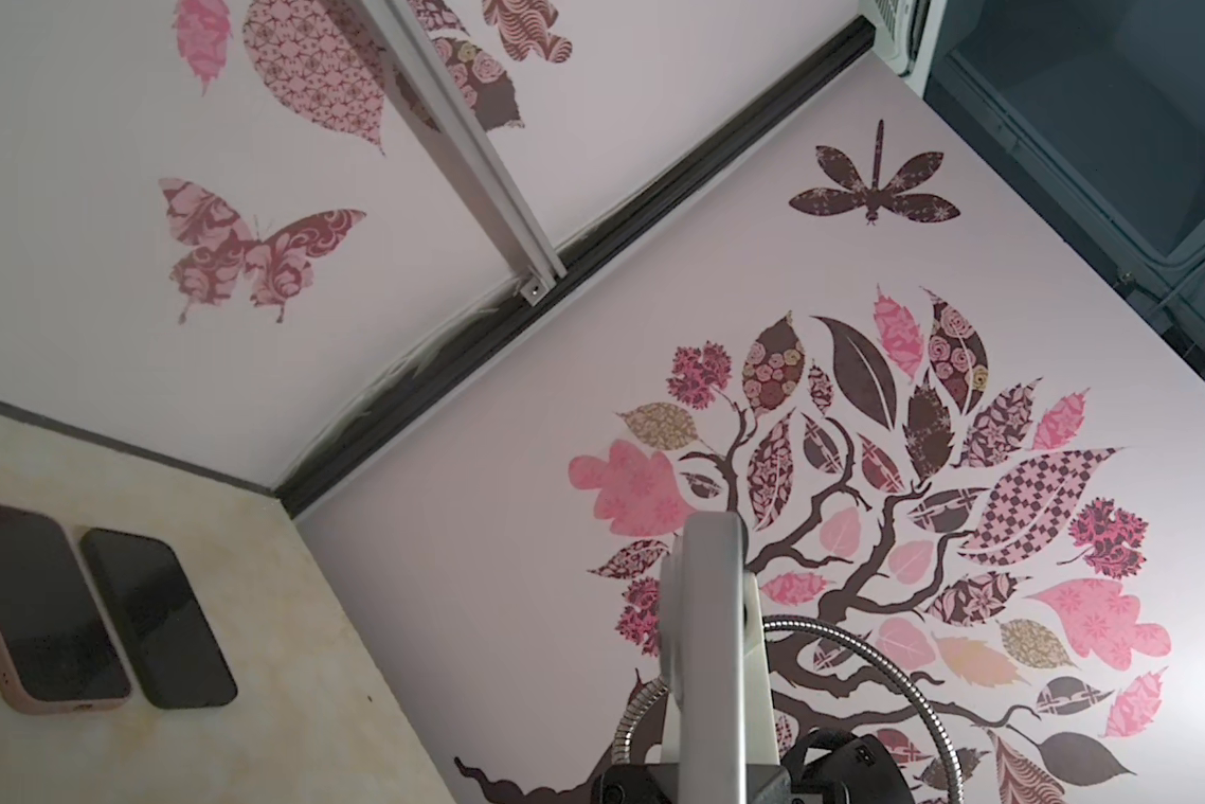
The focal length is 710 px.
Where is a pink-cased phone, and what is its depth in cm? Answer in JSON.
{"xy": [35, 609], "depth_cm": 44.5}
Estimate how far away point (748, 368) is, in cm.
88.9
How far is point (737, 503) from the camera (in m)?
0.857
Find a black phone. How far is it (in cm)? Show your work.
Position in the image: (157, 620)
Opposite edges: (119, 532), (198, 708)
Size in pixels = √((198 − 119)² + (708 − 532)²) = 193 px
Actual size ≈ 15.0 cm
Distance from the camera = focal length × actual size ÷ size in pixels = 710 × 15.0 ÷ 193 = 55.2 cm
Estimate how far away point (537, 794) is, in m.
0.812
